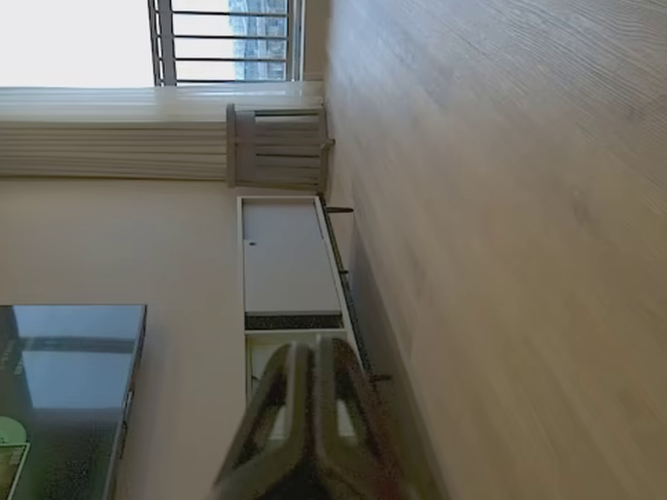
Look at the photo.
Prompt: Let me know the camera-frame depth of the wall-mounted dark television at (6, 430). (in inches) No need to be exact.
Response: 82 in

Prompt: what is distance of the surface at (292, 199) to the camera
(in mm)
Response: 2927 mm

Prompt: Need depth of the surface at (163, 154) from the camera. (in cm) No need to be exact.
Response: 385 cm

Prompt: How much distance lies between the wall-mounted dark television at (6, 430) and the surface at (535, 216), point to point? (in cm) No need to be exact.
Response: 174 cm

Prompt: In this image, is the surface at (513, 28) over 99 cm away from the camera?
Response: Yes

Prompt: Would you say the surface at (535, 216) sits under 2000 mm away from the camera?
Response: Yes

